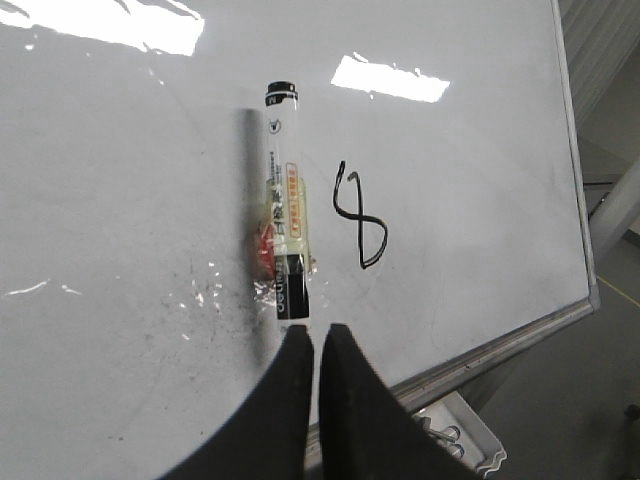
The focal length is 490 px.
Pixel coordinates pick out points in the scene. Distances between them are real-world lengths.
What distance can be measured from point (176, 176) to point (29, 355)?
0.253 ft

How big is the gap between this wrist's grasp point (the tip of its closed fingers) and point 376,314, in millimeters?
172

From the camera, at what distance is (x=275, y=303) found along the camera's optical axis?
22.4cm

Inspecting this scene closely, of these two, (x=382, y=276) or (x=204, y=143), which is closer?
(x=204, y=143)

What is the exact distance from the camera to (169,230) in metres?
0.18

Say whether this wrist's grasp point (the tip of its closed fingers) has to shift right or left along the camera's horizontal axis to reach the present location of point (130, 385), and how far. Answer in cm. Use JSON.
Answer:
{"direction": "left", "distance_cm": 6.5}

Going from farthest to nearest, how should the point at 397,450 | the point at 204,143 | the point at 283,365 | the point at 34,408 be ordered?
1. the point at 204,143
2. the point at 34,408
3. the point at 283,365
4. the point at 397,450

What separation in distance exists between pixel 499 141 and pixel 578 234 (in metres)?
0.21

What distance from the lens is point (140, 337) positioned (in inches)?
6.87

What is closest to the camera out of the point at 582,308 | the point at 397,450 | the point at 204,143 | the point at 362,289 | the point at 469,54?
the point at 397,450

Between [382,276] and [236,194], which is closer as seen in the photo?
[236,194]

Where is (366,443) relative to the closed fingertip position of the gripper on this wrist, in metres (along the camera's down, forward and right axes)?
(-0.002, -0.047, 0.007)

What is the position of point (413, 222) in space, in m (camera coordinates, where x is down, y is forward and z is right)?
(0.002, 0.327, 0.062)

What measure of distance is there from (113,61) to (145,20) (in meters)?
0.03

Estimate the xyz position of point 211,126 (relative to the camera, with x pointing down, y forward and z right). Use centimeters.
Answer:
(-3.9, 20.6, -4.6)

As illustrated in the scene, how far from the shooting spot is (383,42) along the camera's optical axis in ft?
1.04

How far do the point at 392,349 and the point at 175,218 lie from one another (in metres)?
0.16

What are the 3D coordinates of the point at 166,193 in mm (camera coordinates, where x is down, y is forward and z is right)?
(-10, 186, -58)

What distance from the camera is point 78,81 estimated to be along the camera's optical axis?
167 millimetres

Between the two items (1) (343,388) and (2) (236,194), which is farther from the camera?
(2) (236,194)

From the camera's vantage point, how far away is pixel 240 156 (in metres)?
0.22

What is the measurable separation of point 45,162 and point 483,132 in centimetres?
35.5

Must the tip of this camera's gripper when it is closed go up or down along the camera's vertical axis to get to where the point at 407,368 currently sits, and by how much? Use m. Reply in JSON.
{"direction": "down", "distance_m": 0.057}

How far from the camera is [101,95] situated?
0.17 m

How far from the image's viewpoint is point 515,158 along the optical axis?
470mm

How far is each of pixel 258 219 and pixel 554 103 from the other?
46.2 cm

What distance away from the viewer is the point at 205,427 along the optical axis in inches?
7.48
